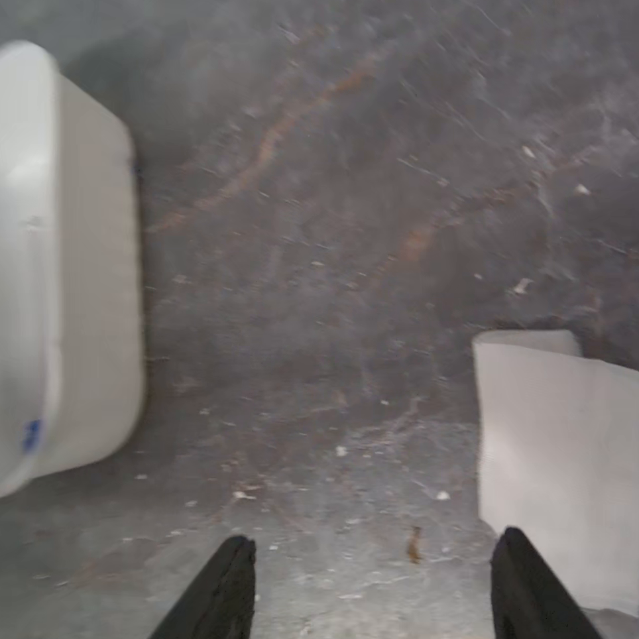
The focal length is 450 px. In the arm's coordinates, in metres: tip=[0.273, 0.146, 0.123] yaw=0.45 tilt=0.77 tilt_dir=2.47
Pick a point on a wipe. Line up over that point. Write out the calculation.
Wipe: at (564, 463)
Spot straight below the gripper: (467, 494)
Gap right in the picture ~ 0.041 m
Gap up in the picture ~ 0.014 m
Picture right, in the arm's axes = (cos(yaw), sin(yaw)) = (cos(0.45), sin(0.45)) = (0.900, 0.435)
Picture up, in the arm's axes = (-sin(yaw), cos(yaw)) = (-0.435, 0.900)
Move = gap right * picture right + gap up * picture up = 0.041 * (0.900, 0.435) + 0.014 * (-0.435, 0.900) = (0.031, 0.030) m
Goal = tip + move = (0.273, 0.146) + (0.031, 0.030) = (0.304, 0.176) m
Length of the move = sqrt(0.031**2 + 0.030**2) = 0.043 m
Lined up to begin with (within 0.02 m)? 0.043 >= 0.02, so no
